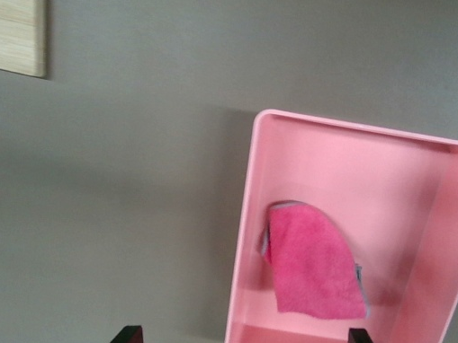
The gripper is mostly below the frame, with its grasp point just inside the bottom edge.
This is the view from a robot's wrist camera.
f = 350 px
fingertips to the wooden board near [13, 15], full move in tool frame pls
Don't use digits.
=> Left: twenty-seven centimetres / up: twenty-four centimetres / forward: twenty-four centimetres
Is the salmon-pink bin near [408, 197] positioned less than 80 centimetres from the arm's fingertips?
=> Yes
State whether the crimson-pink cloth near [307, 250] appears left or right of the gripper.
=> Right
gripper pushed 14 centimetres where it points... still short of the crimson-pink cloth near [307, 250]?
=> Yes
